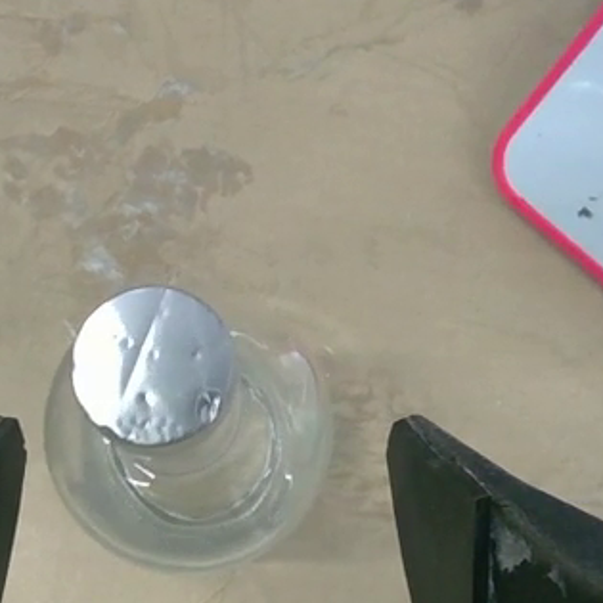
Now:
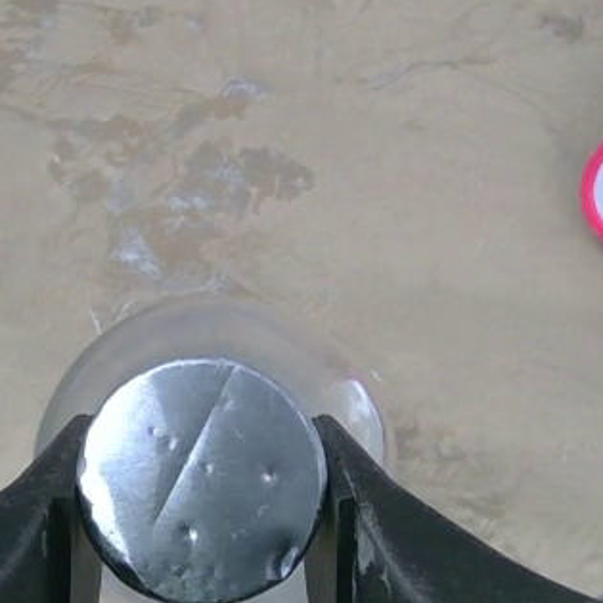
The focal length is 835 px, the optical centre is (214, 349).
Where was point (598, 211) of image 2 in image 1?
[508, 182]
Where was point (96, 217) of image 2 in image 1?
[56, 231]
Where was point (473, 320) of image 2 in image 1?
[409, 289]
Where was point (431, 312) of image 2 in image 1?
[372, 287]
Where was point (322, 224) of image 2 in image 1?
[266, 215]
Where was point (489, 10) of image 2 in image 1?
out of view
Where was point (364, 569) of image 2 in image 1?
on the gripper
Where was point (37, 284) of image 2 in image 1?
[12, 302]
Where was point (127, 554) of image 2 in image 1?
moved
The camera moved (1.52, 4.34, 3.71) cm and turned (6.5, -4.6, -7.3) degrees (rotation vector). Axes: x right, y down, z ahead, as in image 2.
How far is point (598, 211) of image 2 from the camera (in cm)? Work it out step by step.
In image 1: (508, 182)
Lens distortion: small
Without the rotation = (508, 182) rotated by (-6.5, 4.6, 7.3) degrees = (594, 318)
Disparity in y = 318 - 211 = 107 px
Pixels from centre = 318 - 349 = -31 px
Depth = (focal length × move down - pixels from centre × move ahead) / disparity = (835 × 4.34 - (-31) × 3.71) / 107 = (3623.9 - (-115.01)) / 107 = 3738.91 / 107 = 34.9 cm
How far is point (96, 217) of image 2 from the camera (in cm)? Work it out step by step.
In image 1: (56, 231)
Lens distortion: small
Without the rotation = (56, 231) rotated by (-6.5, 4.6, 7.3) degrees = (136, 313)
Disparity in y = 313 - 217 = 96 px
Pixels from centre = 313 - 349 = -36 px
Depth = (focal length × move down - pixels from centre × move ahead) / disparity = (835 × 4.34 - (-36) × 3.71) / 96 = (3623.9 - (-133.56)) / 96 = 3757.46 / 96 = 39.1 cm
